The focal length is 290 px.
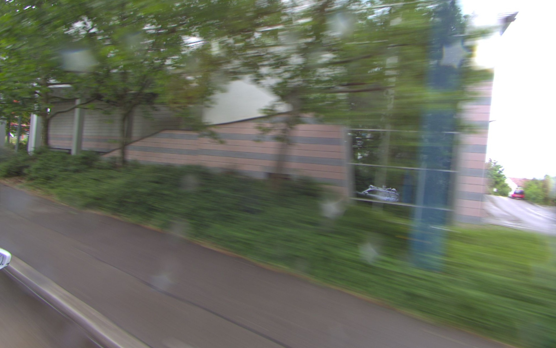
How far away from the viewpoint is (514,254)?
4.68 metres

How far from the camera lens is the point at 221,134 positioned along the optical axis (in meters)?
12.8

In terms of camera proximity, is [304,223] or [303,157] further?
[303,157]

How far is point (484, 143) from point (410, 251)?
639 cm

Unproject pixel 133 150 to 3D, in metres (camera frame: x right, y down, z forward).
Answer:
(-8.19, -1.66, 16.01)

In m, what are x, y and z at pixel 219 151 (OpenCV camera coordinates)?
(-2.67, -1.31, 12.85)

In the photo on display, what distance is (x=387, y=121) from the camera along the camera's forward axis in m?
3.48

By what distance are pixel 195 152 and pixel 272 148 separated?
4.68 meters

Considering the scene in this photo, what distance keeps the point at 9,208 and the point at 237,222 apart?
17.3ft

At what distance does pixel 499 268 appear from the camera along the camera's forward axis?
3.88 m

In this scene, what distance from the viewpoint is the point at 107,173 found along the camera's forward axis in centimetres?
861

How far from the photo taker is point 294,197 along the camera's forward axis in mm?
6843

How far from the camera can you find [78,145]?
21.4m

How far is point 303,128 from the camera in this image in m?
11.5

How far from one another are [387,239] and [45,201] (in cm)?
840

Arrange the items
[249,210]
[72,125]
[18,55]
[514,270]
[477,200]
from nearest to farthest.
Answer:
[514,270] < [249,210] < [18,55] < [477,200] < [72,125]

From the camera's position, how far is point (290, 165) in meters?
11.6

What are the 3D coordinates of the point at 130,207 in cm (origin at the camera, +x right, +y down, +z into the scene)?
(-328, 55, 632)

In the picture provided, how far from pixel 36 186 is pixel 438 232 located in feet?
36.1

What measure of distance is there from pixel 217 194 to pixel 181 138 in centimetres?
994

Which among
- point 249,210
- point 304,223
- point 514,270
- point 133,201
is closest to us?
point 514,270

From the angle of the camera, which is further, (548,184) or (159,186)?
(548,184)

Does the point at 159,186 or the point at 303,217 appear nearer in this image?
the point at 303,217
